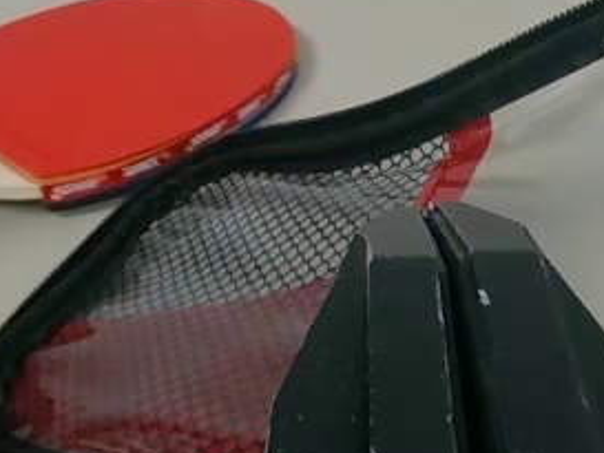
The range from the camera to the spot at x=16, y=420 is 0.175 m.
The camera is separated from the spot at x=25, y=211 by 0.282 m.
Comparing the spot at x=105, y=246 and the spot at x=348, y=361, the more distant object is the spot at x=105, y=246.
